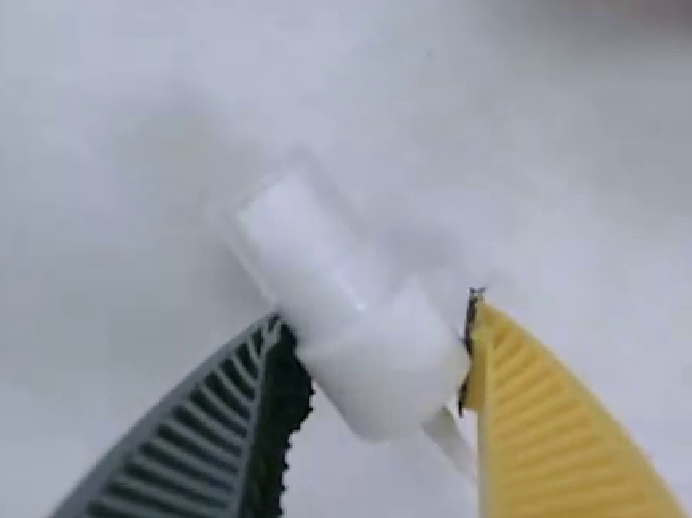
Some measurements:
(1) Distance of the spot at 483,39 relative to the spot at 10,268 in centimetres? Reply in plain English.
Solution: The spot at 10,268 and the spot at 483,39 sit about 10.8cm from each other.
(2) Distance of the spot at 98,2 relative to the spot at 118,319 in centimetres? Reply in plain English.
Solution: The 3D distance between the spot at 118,319 and the spot at 98,2 comes to 6.6cm.
(3) Which is the far one, the spot at 429,13 or the spot at 10,268? Reply in plain English.
Solution: Out of the spot at 429,13 and the spot at 10,268, the one further from the camera is the spot at 10,268.
(4) What distance is the spot at 684,310 from the camera at in centimetres? Reply in plain English.
Solution: Looking through the camera, the spot at 684,310 is about 14.3cm away.
(5) camera to the spot at 98,2 distance pls
Report lengths in centimetres. Reply in plain English.
Solution: The spot at 98,2 sits 13.2cm from the camera.
(6) i need the depth for the spot at 118,319
Report lengths in centimetres. Reply in plain English.
Solution: The spot at 118,319 lies at roughly 16.0cm from the camera.
